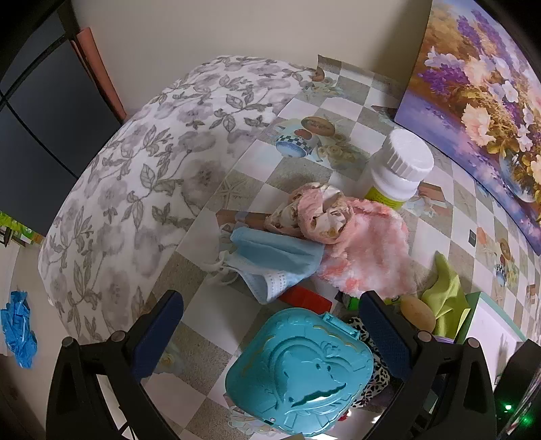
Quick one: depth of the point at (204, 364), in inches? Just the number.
6.9
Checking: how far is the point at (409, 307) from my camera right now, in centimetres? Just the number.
16.3
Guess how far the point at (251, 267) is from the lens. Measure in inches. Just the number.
6.3
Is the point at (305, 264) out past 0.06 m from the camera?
yes
